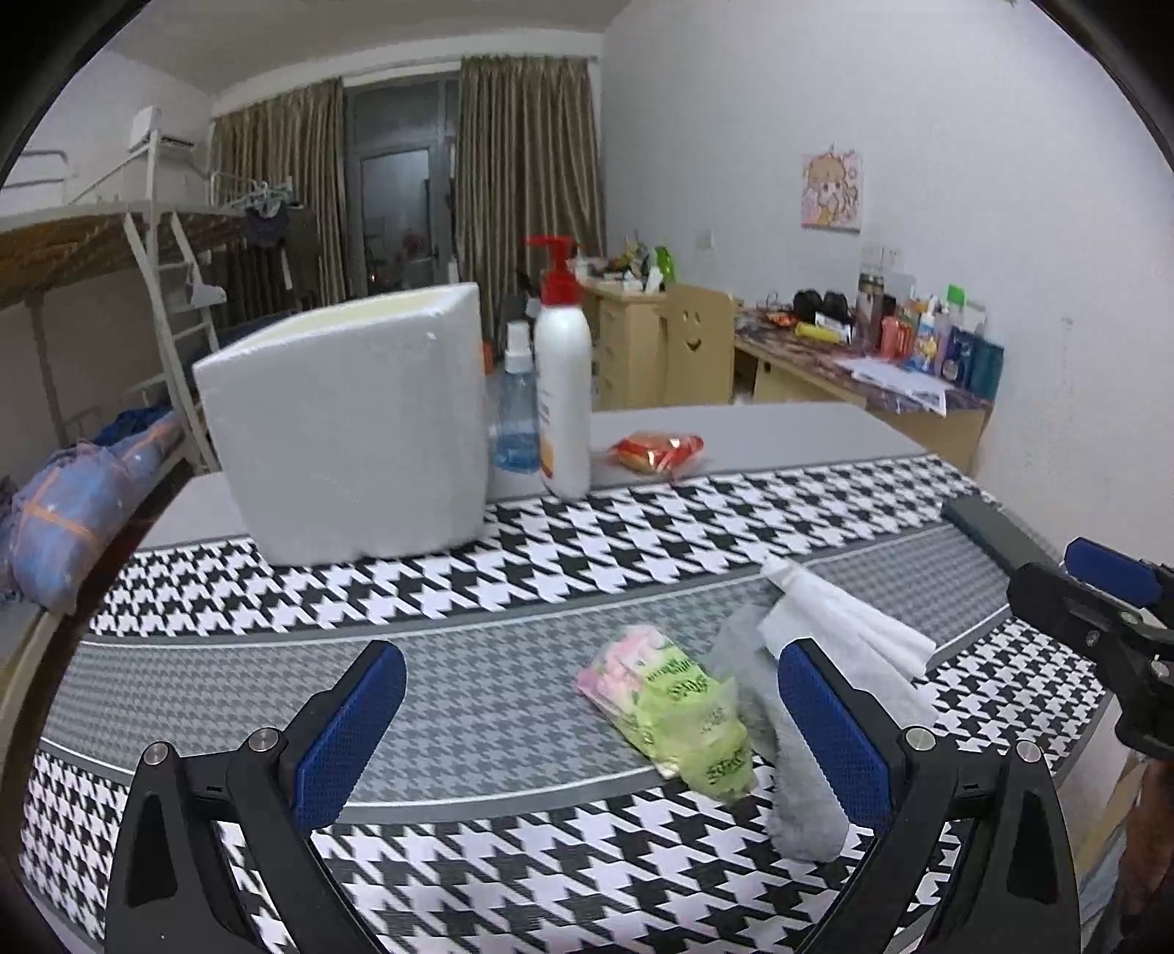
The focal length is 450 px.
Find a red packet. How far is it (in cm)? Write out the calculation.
Position in the image: (657, 450)
Edge pixels: (609, 451), (695, 457)
Size in the image = √((695 − 609)² + (457 − 451)²) = 86 px
True size ≈ 7.6 cm
Distance from the camera = focal length × true size ÷ size in the image = 450 × 7.6 ÷ 86 = 39.8 cm
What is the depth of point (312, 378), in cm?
21.0
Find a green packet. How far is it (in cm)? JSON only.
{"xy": [672, 709], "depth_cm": 16.6}
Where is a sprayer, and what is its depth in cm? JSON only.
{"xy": [514, 412], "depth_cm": 37.3}
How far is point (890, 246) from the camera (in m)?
0.959
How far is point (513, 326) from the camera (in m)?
0.344
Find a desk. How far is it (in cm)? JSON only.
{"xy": [514, 558], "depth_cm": 29.6}
